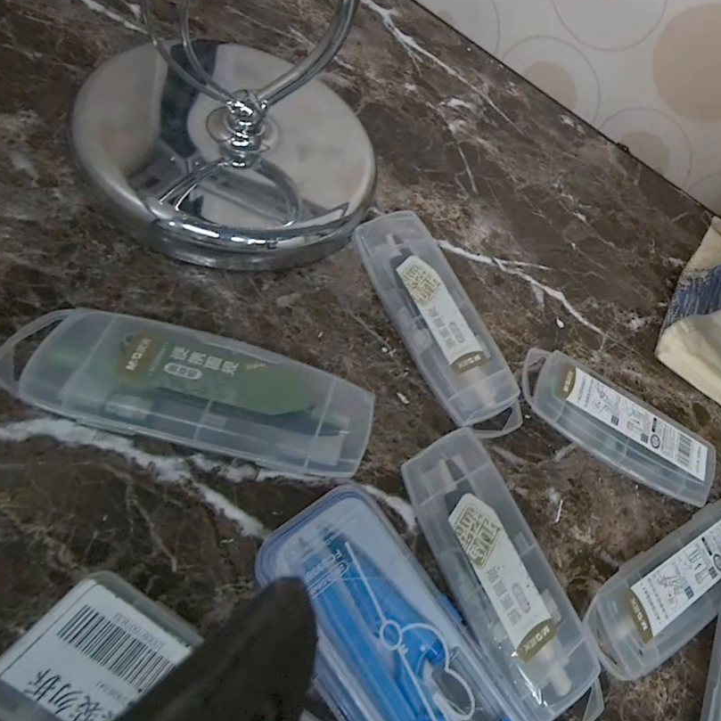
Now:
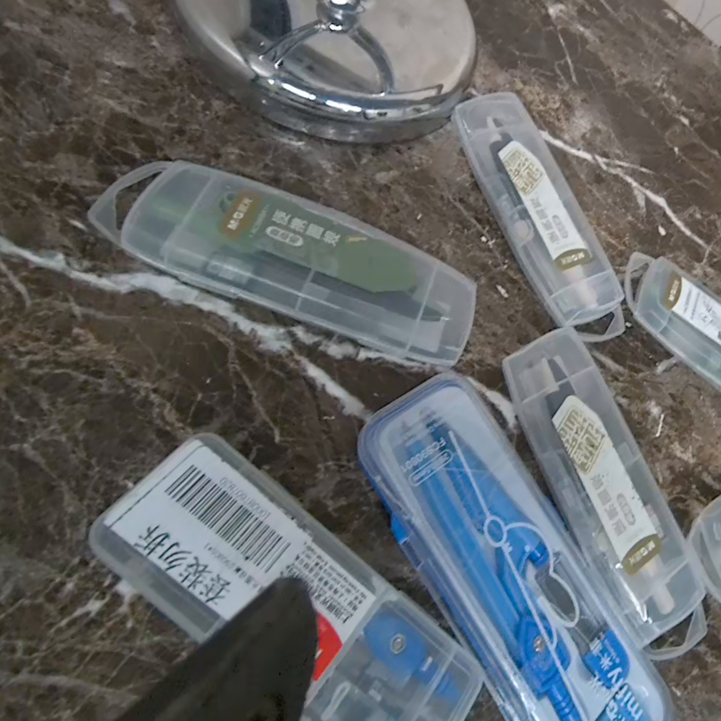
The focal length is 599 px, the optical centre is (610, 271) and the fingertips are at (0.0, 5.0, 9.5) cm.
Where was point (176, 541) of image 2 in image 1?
[67, 683]
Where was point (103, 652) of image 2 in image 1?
out of view
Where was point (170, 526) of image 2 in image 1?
[62, 668]
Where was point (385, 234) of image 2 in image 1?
[284, 358]
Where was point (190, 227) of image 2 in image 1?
[88, 371]
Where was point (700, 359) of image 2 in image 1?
[595, 443]
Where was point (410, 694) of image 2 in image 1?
out of view
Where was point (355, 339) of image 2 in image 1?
[253, 461]
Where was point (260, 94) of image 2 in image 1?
[161, 235]
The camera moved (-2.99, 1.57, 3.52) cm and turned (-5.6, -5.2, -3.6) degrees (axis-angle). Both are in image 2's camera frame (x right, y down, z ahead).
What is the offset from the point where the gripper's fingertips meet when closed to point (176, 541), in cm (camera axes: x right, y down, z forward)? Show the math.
Match in image 1: (67, 683)
Lens distortion: small
Without the rotation = (67, 683) rotated by (5.6, 5.2, 3.6) degrees = (164, 549)
Parallax in x = 164 − 176 = -12 px
Pixels from centre = 164 − 610 = -446 px
Depth = (focal length × move right − pixels from centre × move ahead) ÷ parallax = (599 × (-2.99) − (-446) × 3.52) ÷ (-12) = (-1791.01 − (-1569.92)) ÷ (-12) = -221.09 ÷ (-12) = 18.4 cm
Right of the camera ≈ -13.4 cm
Down from the camera ≈ 7.7 cm
From the fingertips = (right, down, depth) − fingertips = (-13.4, 7.7, 18.4) − (0.0, 5.0, 9.5) = (-13.4, 2.7, 8.9) cm
Is that point where the fingertips would close? no
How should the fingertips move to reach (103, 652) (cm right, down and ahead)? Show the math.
Match in image 1: out of view, so can't triangulate
Depth ≈ 17.4 cm
Right of the camera ≈ -14.8 cm
Down from the camera ≈ 10.4 cm
From the fingertips = (right, down, depth) − fingertips = (-14.8, 10.4, 17.4) − (0.0, 5.0, 9.5) = (-14.8, 5.4, 7.9) cm
Is that point where the fingertips would close? no
